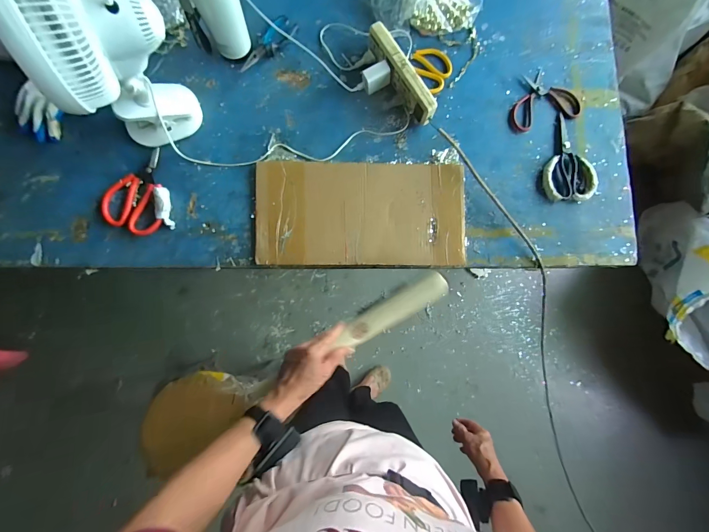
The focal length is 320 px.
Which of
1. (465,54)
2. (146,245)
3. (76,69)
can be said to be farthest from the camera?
(465,54)

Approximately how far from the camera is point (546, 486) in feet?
4.023

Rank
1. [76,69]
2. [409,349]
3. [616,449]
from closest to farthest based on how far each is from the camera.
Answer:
[76,69] < [409,349] < [616,449]

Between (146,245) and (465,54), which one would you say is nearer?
(146,245)

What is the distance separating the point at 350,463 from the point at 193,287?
115.8cm

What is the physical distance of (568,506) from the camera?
3.808 feet

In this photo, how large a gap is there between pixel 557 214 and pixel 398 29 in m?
0.521

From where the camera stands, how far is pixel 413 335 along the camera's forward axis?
1.326 metres

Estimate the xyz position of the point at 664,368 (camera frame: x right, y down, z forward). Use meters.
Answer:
(1.326, 0.439, 1.378)

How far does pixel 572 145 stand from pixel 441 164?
291 mm

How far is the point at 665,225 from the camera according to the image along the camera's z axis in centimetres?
128.1

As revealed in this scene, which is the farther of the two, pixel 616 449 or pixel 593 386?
pixel 616 449

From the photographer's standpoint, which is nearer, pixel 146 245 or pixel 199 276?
pixel 146 245

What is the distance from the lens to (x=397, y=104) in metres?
0.684

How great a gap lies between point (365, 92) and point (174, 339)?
1168 millimetres

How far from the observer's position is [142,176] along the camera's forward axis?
641 millimetres

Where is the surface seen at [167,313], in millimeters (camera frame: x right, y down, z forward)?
(-761, 193, 1314)

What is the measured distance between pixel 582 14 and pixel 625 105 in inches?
42.06

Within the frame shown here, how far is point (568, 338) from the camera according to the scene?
4.488 feet

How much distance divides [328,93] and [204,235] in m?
0.391

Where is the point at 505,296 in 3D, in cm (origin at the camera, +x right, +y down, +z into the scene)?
(64.3, 13.0, 137.5)

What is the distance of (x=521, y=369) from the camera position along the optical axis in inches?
52.55

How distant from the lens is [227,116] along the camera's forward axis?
67.0 cm
